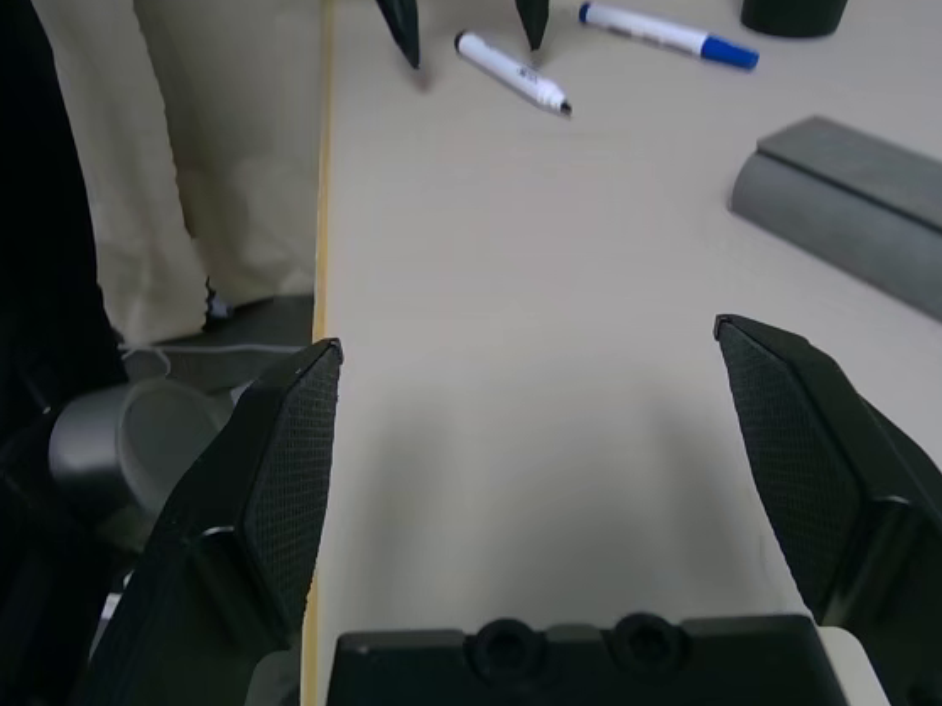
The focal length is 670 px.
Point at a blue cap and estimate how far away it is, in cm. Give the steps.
Location: (716, 49)
Edges: (702, 44), (756, 63)
Apparent size = sqrt((756 - 702)^2 + (63 - 44)^2) = 57 px
Physical size: about 3.3 cm
Distance = focal length * physical size / apparent size = 670 * 3.3 / 57 = 38.8 cm
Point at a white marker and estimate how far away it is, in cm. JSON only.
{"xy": [517, 75], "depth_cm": 36.0}
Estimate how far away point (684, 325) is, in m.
0.235
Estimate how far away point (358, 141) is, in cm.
32.6
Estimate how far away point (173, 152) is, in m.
1.053
